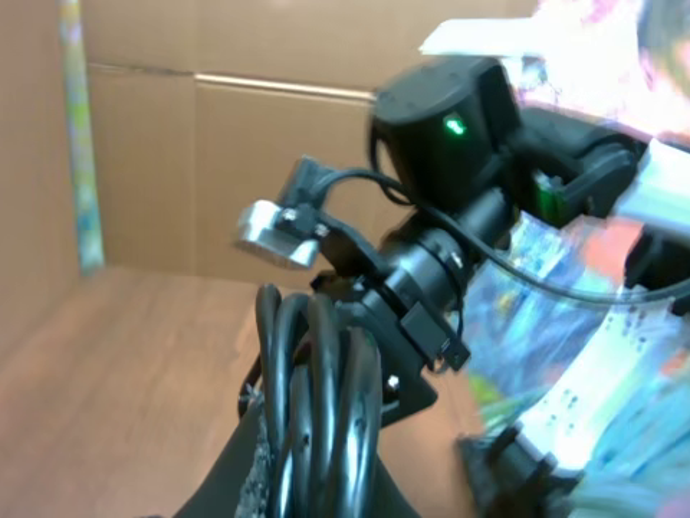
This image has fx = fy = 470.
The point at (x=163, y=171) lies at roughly ninety-five centimetres from the camera.
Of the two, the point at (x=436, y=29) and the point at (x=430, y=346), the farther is the point at (x=436, y=29).
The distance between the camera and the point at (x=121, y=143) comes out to ninety-two centimetres.
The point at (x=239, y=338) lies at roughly eighty-eight centimetres from the camera.
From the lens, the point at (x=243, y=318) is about ninety-four centimetres away.
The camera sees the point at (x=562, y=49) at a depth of eighty-eight centimetres.
